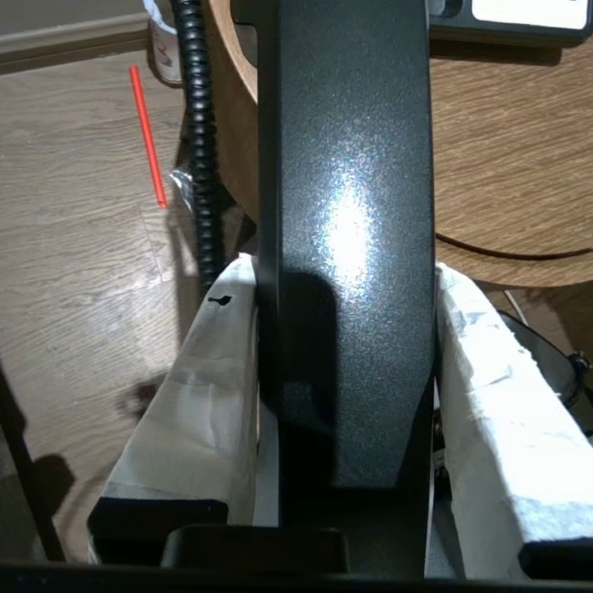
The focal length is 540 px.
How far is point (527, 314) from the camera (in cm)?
101.3
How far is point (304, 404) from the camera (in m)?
0.091
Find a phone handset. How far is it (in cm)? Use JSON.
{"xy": [347, 205], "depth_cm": 9.3}
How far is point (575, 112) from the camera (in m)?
0.333
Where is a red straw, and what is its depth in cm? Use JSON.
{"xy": [149, 137], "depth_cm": 85.6}
